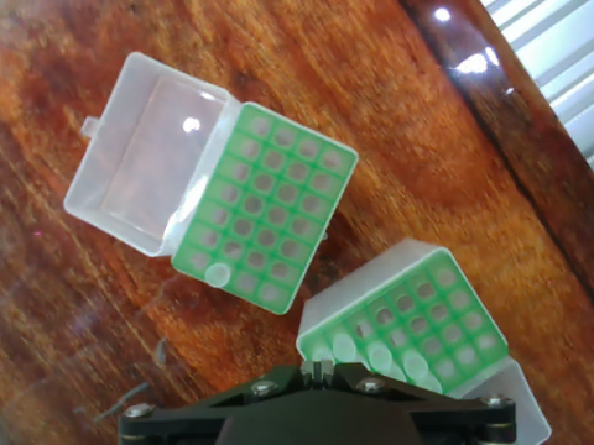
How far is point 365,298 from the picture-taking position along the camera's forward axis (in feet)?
1.278

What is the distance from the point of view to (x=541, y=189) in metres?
0.505

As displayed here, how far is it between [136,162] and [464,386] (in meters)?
0.301

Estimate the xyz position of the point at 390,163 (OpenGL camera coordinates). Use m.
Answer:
(0.085, 0.054, -0.506)

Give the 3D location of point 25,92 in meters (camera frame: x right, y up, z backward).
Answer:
(-0.238, 0.115, -0.506)

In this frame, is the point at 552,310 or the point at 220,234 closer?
the point at 220,234

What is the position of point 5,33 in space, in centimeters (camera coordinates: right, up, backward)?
(-25.3, 16.5, -50.3)

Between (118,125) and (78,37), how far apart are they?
127 millimetres

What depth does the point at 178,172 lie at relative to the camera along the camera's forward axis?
0.462 meters

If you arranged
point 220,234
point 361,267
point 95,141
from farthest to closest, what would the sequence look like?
point 361,267 → point 95,141 → point 220,234

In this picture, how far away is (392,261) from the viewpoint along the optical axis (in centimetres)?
44.1

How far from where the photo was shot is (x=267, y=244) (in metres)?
0.379

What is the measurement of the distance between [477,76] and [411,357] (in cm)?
27.1

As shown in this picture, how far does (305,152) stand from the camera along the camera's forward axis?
0.375m

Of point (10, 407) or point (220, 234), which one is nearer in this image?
point (220, 234)

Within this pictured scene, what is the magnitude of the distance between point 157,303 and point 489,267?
30.6cm

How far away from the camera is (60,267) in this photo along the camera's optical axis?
20.31 inches

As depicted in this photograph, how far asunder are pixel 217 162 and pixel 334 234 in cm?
17.0

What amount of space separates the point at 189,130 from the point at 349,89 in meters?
0.148

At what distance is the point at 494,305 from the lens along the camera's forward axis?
0.513 meters

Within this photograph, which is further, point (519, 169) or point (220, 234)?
point (519, 169)

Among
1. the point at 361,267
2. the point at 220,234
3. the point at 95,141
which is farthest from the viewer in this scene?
the point at 361,267

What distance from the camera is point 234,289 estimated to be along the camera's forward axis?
0.379 metres
